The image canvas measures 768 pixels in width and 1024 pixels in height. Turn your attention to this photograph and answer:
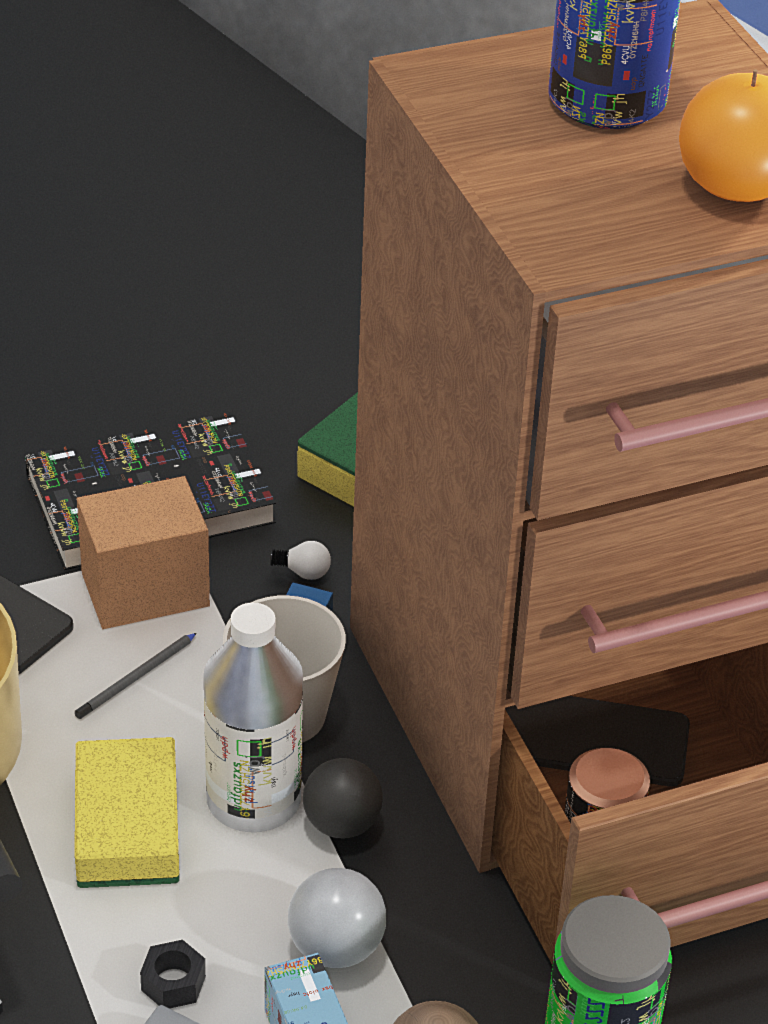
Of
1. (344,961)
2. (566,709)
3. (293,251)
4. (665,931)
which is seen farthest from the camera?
(293,251)

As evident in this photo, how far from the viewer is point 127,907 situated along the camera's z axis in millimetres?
1657

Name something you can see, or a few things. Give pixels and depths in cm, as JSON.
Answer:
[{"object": "nut", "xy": [173, 960], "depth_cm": 161.3}, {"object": "ball", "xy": [342, 798], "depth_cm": 167.2}]

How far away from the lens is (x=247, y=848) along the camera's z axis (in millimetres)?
1700

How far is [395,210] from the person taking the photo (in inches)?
60.69

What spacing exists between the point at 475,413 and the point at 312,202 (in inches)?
33.44

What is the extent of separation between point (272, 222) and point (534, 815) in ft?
2.788

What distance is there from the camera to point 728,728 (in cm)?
178.8

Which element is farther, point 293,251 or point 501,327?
point 293,251

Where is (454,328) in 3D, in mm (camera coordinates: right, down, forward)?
(44, -114, 1486)

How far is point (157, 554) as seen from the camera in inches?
71.74

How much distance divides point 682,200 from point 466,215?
129 mm

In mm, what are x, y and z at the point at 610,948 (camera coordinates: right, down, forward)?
(139, 269, 1474)

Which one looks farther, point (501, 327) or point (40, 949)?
point (40, 949)

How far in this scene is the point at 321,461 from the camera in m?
1.963

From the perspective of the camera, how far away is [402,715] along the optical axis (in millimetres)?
1784

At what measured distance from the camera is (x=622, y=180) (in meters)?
1.436

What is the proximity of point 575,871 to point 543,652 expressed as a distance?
0.465 ft
